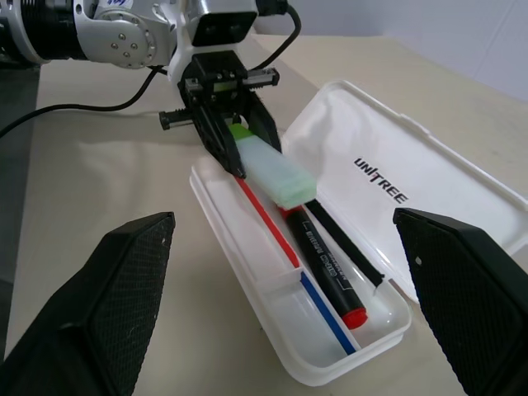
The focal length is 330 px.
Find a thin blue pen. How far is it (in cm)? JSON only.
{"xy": [326, 316], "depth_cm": 21.0}
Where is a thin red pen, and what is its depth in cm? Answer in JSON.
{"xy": [266, 216], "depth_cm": 26.1}
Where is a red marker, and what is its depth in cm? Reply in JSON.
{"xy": [330, 268], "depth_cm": 22.4}
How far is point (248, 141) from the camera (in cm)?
27.7
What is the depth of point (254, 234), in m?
0.262
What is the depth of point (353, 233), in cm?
26.1
